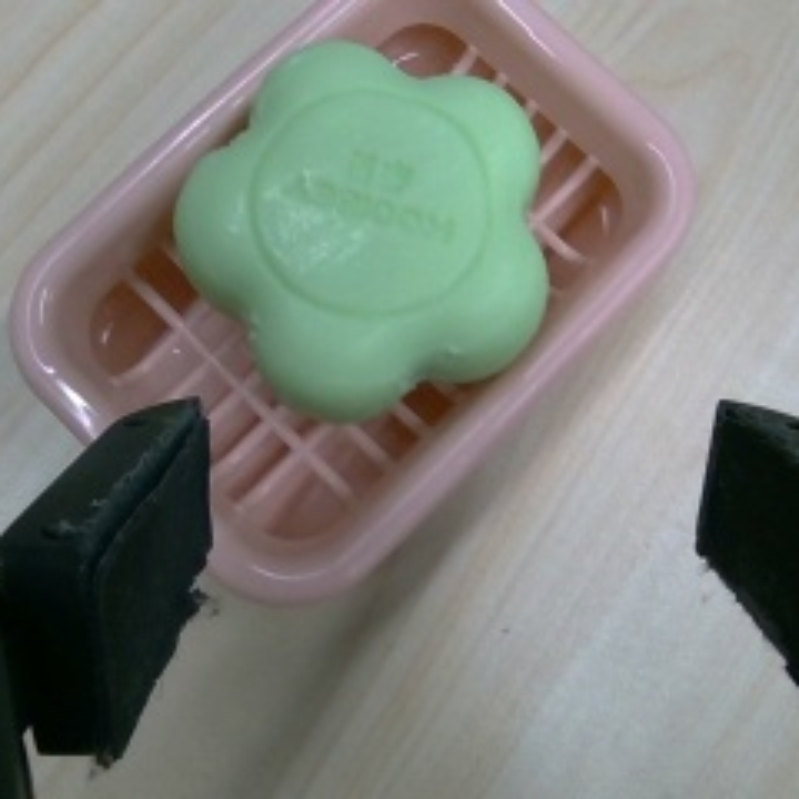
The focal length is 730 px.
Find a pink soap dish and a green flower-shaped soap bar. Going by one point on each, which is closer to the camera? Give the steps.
Pink soap dish: at (327, 491), depth ≈ 14.6 cm
Green flower-shaped soap bar: at (354, 241), depth ≈ 11.6 cm
Compare the depths: 11.6 < 14.6
Closer to the camera: green flower-shaped soap bar
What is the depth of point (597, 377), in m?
0.169
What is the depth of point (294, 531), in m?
0.145
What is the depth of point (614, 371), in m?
0.169
